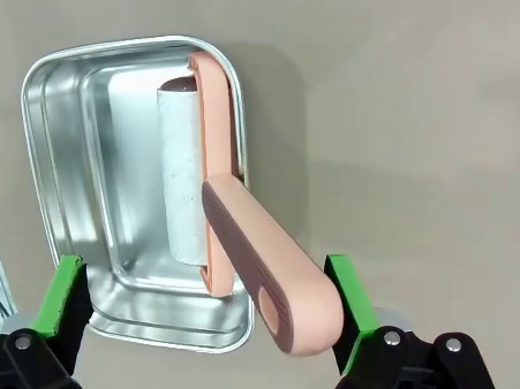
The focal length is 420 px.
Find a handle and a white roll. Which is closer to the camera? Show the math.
Handle: at (298, 302), depth ≈ 10.7 cm
White roll: at (178, 104), depth ≈ 20.6 cm
Depths: 10.7 < 20.6
Answer: handle
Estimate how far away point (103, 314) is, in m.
0.268
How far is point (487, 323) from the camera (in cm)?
24.3
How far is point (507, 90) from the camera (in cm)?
20.2
